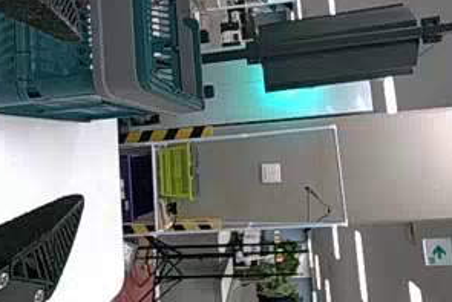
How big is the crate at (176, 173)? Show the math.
Real size ≈ 31.7 cm
Edges: (174, 145), (178, 197)
Size in pixels = √((178 - 174)² + (197 - 145)²) = 52 px
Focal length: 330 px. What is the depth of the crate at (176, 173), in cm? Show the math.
Depth = focal length × real size / size in pixels = 330 × 31.7 / 52 = 201.2 cm
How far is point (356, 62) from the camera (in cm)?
157.2
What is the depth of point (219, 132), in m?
2.400
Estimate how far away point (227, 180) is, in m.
2.332
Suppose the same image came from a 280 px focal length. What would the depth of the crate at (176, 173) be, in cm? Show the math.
Depth = focal length × real size / size in pixels = 280 × 31.7 / 52 = 170.7 cm
